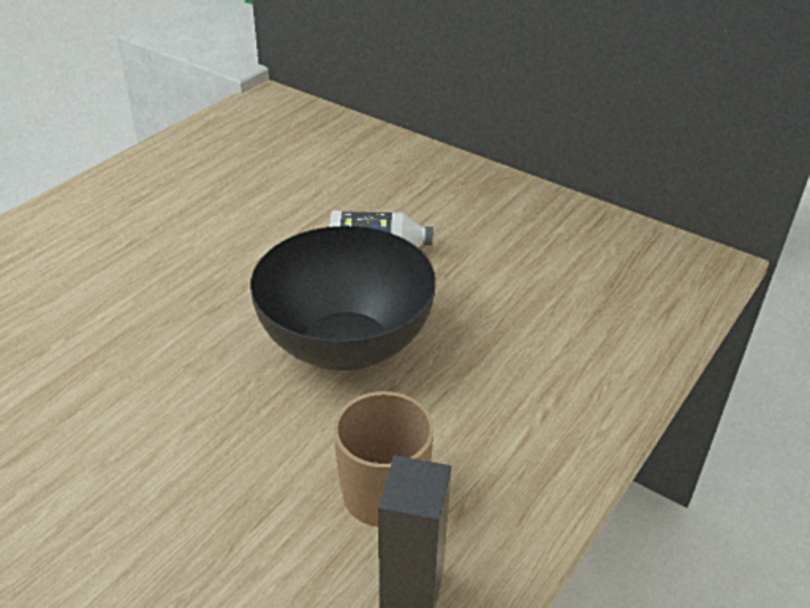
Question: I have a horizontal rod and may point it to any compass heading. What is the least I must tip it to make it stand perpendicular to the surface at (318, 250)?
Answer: around 16 degrees

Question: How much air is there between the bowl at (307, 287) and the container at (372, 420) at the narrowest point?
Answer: around 3.5 inches

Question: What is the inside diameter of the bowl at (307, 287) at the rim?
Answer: around 9.4 inches

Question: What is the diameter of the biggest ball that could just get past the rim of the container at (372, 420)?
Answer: around 3.9 inches

